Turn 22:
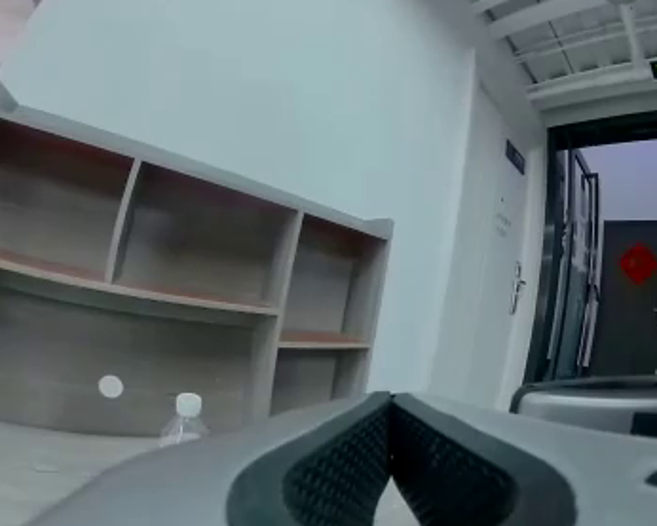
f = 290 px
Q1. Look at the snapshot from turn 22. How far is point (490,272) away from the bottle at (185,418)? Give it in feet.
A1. About 4.6 feet

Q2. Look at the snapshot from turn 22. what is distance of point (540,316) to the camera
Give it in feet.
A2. About 5.3 feet

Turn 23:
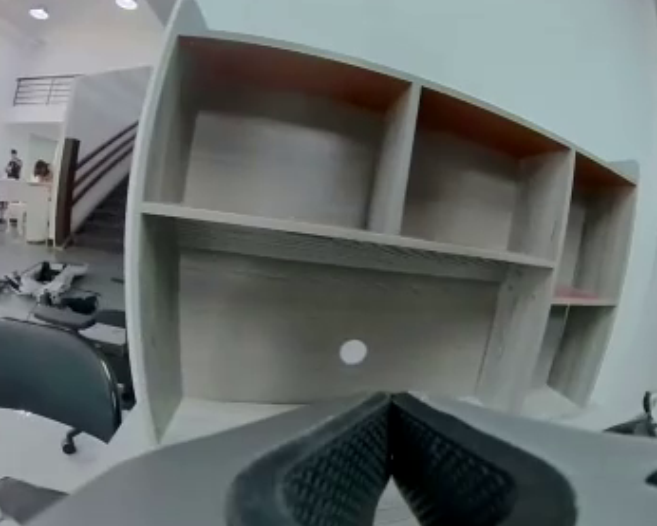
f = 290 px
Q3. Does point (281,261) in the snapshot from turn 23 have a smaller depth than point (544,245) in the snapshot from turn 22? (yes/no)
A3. Yes

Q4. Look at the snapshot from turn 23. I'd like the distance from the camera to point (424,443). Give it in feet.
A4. About 0.3 feet

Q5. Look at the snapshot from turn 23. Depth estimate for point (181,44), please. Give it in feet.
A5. About 0.9 feet

